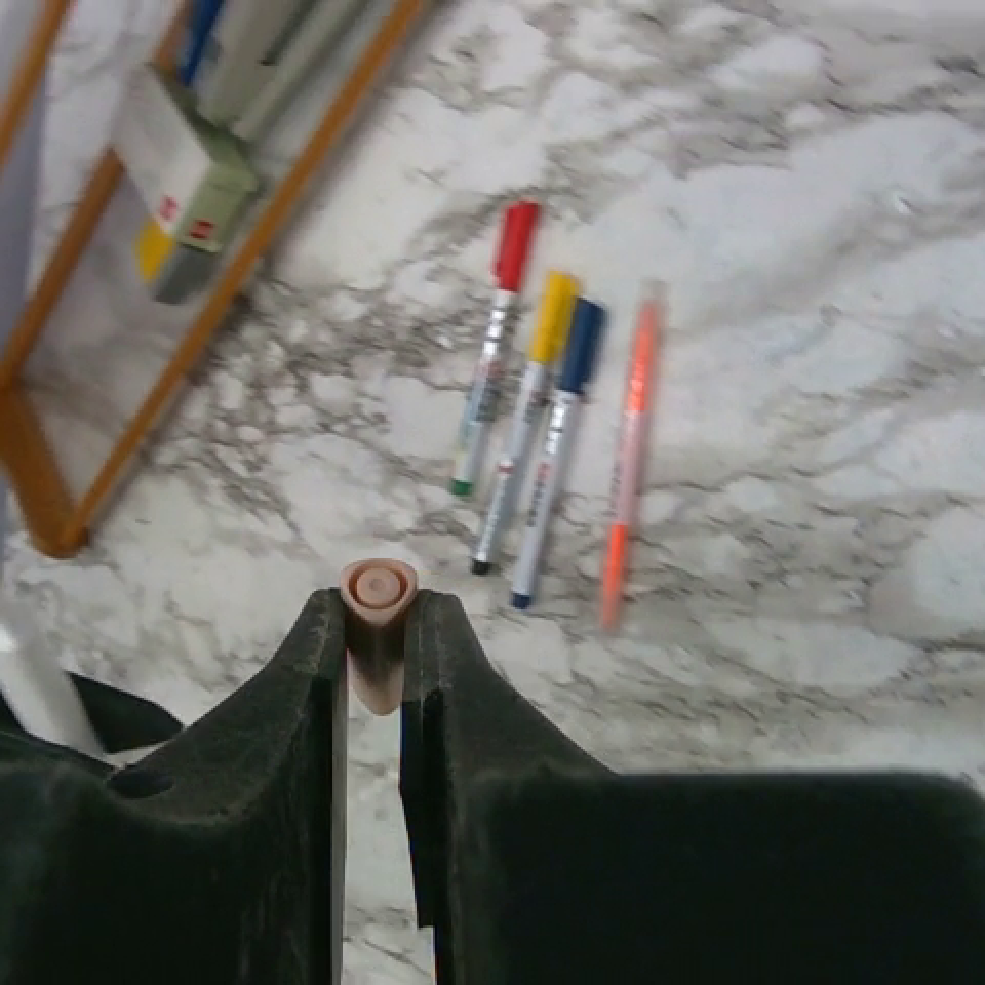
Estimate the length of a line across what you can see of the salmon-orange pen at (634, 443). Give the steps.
Physical span: about 14.9 cm
Endpoints: (609, 627), (656, 284)
Span in pixels = sqrt((656 - 609)^2 + (627 - 284)^2) = 346 px
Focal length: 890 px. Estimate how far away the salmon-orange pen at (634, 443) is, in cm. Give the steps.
Depth = focal length * physical span / span in pixels = 890 * 14.9 / 346 = 38.3 cm
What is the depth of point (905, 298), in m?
0.32
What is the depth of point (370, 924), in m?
0.11
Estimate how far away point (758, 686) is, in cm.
34.6
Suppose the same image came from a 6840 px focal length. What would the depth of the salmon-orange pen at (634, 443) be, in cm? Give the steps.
Depth = focal length * physical span / span in pixels = 6840 * 14.9 / 346 = 294.6 cm
